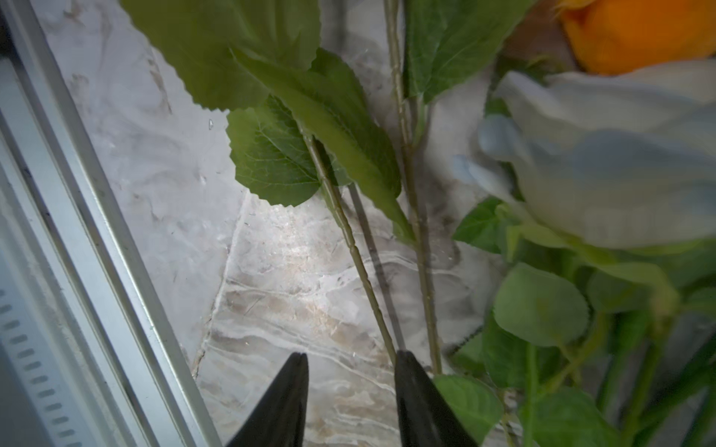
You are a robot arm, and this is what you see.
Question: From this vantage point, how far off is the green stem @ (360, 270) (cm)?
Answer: 14.6 centimetres.

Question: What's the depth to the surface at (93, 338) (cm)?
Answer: 17.9 centimetres or so.

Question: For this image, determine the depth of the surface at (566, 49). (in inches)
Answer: I'd estimate 4.7 inches.

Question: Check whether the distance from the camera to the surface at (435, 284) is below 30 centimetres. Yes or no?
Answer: yes

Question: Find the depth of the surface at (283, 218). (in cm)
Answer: It's 14.9 centimetres away.

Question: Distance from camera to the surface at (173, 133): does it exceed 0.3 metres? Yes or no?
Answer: no

